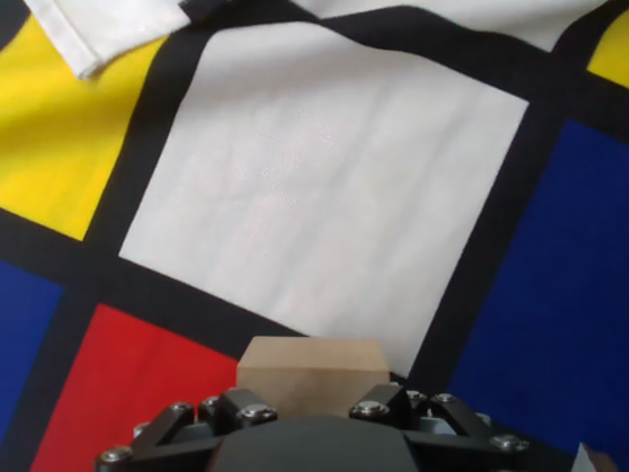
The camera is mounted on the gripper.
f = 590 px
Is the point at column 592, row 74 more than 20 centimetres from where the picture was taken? yes
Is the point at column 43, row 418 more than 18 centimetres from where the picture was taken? yes
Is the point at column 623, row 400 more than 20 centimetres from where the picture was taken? yes
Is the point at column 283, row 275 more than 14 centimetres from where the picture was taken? yes
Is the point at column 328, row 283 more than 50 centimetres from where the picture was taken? no
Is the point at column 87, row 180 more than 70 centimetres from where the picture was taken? no
